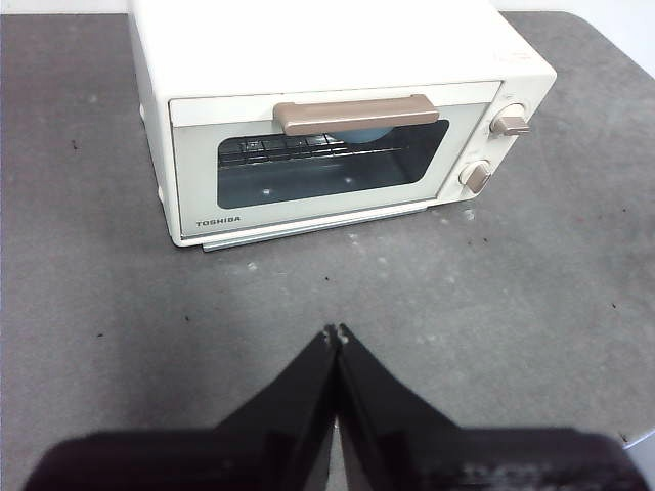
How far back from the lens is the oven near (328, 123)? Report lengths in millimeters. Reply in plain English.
I'd say 346mm.

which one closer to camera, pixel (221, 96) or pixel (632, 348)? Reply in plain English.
Going with pixel (221, 96).

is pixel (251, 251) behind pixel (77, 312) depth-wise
Yes.

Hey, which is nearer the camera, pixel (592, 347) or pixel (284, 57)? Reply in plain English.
Pixel (284, 57) sits closer.

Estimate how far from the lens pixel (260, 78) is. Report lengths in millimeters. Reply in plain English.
I'd say 338mm.

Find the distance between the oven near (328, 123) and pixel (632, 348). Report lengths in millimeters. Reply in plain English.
I get 433mm.

